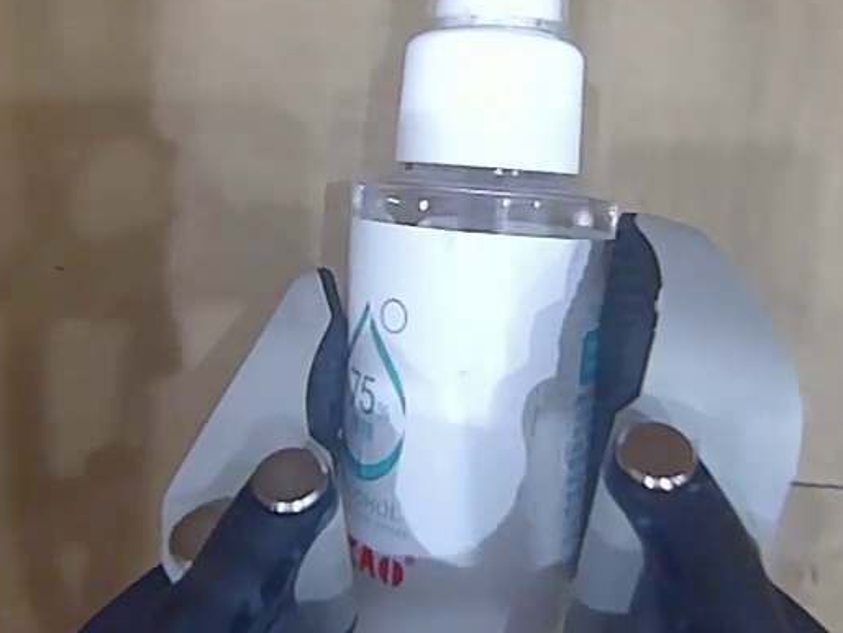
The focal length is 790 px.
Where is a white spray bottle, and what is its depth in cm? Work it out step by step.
Location: (478, 255)
Endpoints: (347, 304), (596, 324)
Apparent size = √((596 − 347)² + (324 − 304)²) = 250 px
Actual size ≈ 3.4 cm
Distance = focal length × actual size ÷ apparent size = 790 × 3.4 ÷ 250 = 10.7 cm
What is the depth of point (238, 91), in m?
0.132
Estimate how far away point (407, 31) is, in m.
0.129
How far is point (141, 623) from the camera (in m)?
0.078
